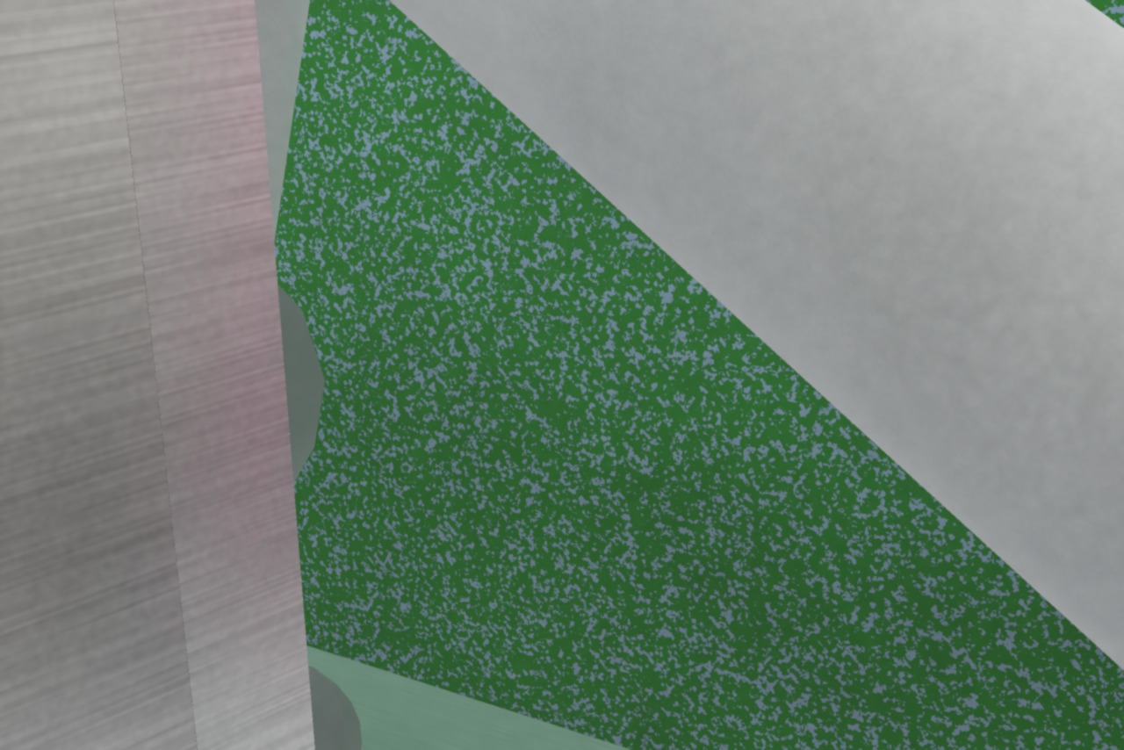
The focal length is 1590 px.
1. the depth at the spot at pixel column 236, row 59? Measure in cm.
Depth: 12.7 centimetres.
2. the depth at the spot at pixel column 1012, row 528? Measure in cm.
Depth: 20.0 centimetres.
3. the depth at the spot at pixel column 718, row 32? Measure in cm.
Depth: 20.7 centimetres.
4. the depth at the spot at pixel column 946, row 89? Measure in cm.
Depth: 19.6 centimetres.
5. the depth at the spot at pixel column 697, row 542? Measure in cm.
Depth: 59.7 centimetres.
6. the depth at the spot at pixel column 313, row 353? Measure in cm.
Depth: 39.1 centimetres.
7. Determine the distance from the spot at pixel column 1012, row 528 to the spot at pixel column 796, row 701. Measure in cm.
Just about 41.2 centimetres.
